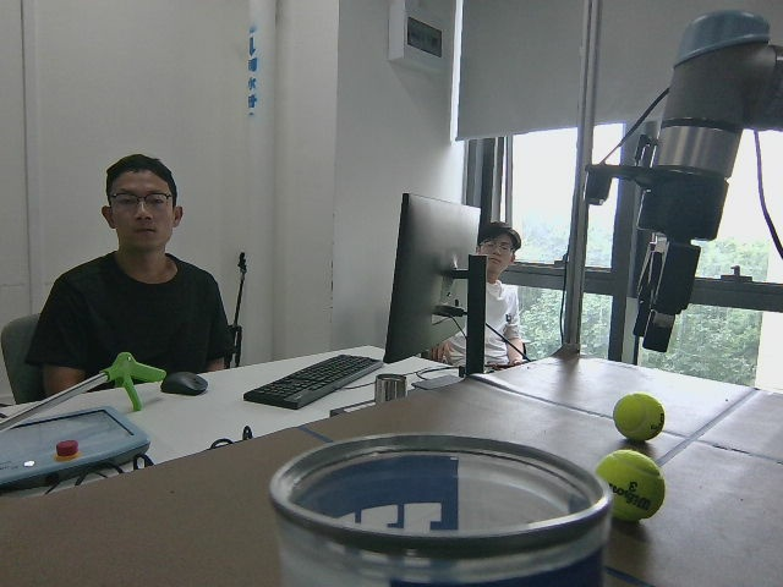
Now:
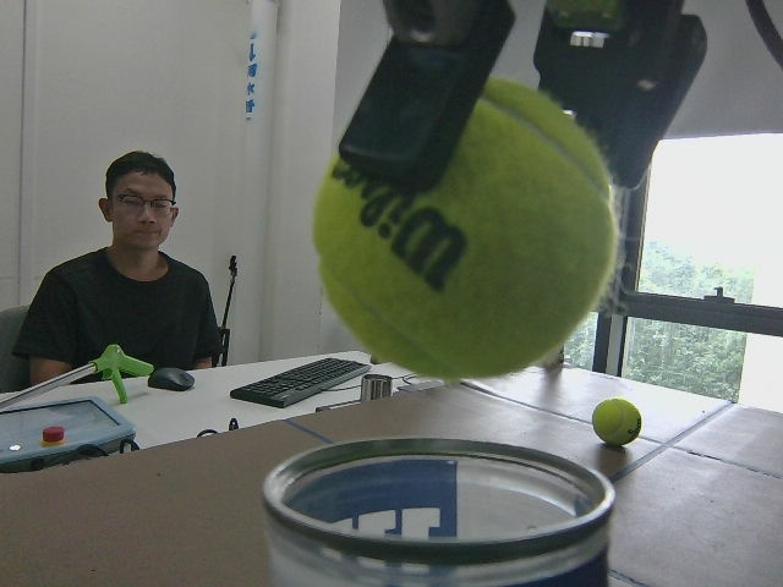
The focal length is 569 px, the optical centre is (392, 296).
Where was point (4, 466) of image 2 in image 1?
[17, 483]
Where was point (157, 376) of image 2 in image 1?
[170, 380]
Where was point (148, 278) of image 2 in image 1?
[157, 280]
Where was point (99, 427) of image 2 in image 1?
[113, 438]
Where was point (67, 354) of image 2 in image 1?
[79, 360]
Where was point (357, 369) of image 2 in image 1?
[371, 366]
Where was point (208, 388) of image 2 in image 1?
[221, 391]
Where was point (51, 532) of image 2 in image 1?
[65, 560]
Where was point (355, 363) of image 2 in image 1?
[368, 359]
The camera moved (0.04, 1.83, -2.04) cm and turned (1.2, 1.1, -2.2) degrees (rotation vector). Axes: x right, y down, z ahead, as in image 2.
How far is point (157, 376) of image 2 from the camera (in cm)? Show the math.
In image 1: (170, 380)
Lens distortion: small
With the camera's turn undone = (170, 380) rotated by (-1.2, -1.1, 2.2) degrees = (153, 384)
Disparity in y = 384 - 376 = 8 px, too small to triangulate
Depth by eye ≈ 131.2 cm
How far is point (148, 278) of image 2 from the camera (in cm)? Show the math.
In image 1: (157, 280)
Lens distortion: small
With the camera's turn undone = (157, 280) rotated by (-1.2, -1.1, 2.2) degrees = (145, 283)
Disparity in y = 283 - 278 = 5 px, too small to triangulate
Depth by eye ≈ 163.1 cm
